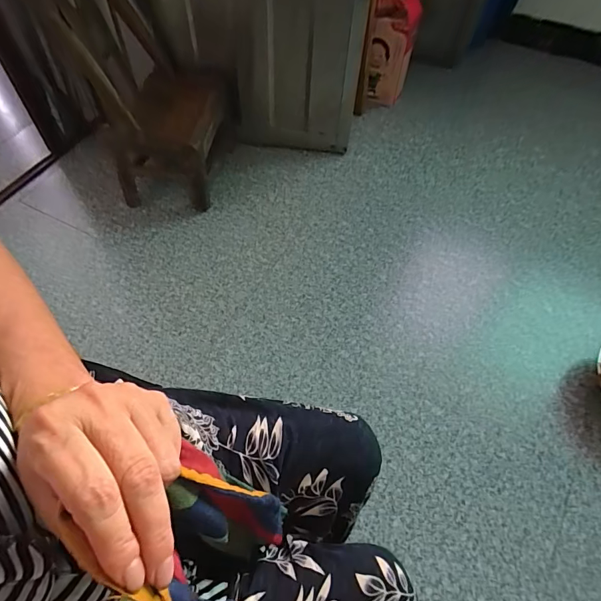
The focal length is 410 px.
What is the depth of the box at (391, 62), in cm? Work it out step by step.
Endpoints: (387, 18), (369, 107)
Actual span ≈ 30.0 cm
Apparent span = sqrt((387 - 369)^2 + (107 - 18)^2) = 91 px
Distance = focal length * actual span / apparent span = 410 * 30.0 / 91 = 135.2 cm
